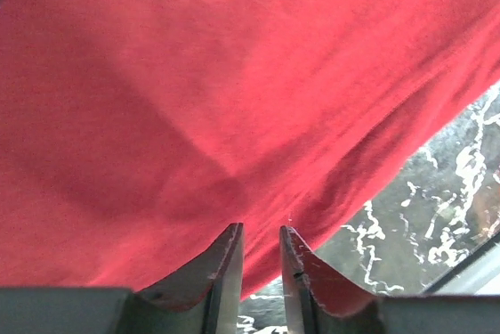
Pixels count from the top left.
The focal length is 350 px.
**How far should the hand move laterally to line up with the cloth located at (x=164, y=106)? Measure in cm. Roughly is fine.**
Left by 4 cm

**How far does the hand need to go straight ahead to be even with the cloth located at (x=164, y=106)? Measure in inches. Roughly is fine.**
1 in

